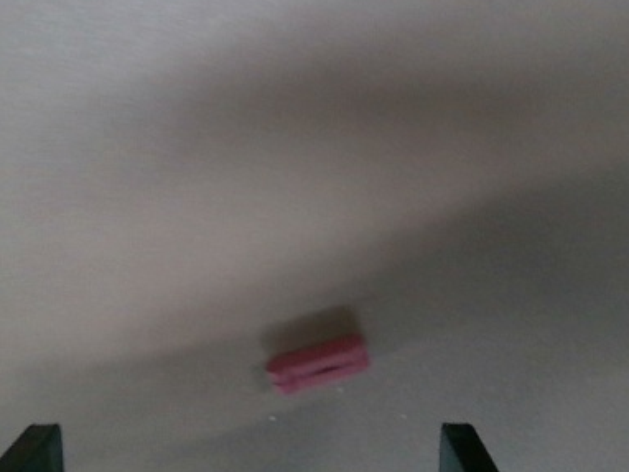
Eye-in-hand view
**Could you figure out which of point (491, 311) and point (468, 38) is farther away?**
point (491, 311)

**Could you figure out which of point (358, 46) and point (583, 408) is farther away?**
point (583, 408)

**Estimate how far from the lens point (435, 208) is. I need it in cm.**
17.0 cm

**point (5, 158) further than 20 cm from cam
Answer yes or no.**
no

